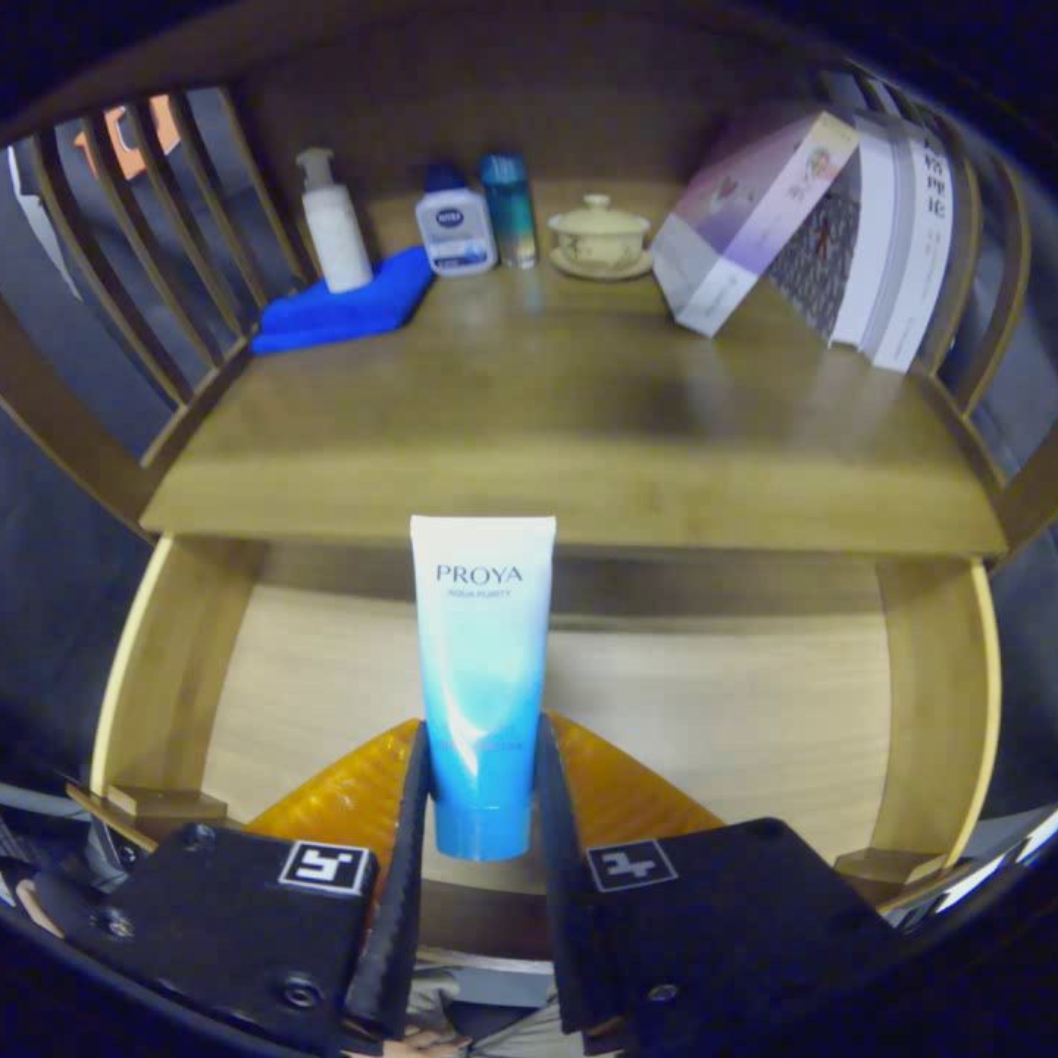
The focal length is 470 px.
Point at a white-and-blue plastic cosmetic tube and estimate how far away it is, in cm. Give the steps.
Position in the image: (482, 669)
Opposite edges: (423, 688), (542, 690)
Apparent size = sqrt((542 - 423)^2 + (690 - 688)^2) = 119 px
Physical size: about 3.3 cm
Distance = focal length * physical size / apparent size = 470 * 3.3 / 119 = 13.0 cm
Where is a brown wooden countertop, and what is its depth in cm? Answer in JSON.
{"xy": [565, 426], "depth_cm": 23.1}
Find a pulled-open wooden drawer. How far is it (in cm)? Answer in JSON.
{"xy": [711, 706], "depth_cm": 24.7}
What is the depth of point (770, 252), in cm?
19.1
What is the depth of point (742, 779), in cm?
21.6
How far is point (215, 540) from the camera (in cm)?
29.3
